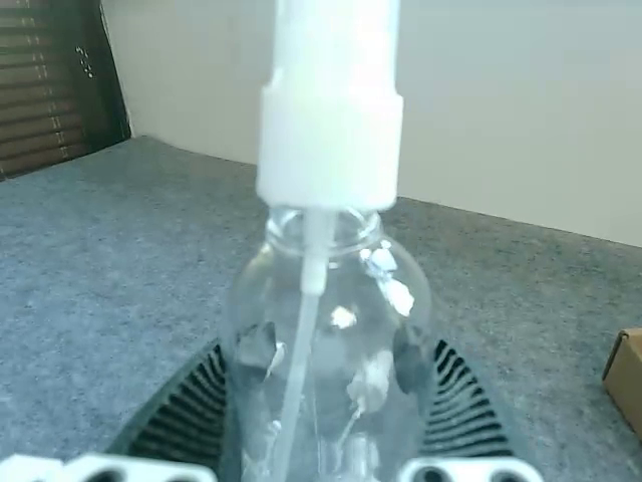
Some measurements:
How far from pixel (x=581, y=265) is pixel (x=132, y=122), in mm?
roughly 644mm
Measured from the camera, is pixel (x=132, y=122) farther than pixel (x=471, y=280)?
yes
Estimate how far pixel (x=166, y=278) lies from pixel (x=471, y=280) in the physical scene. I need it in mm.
roughly 254mm
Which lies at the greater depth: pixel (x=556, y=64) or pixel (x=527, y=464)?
pixel (x=556, y=64)
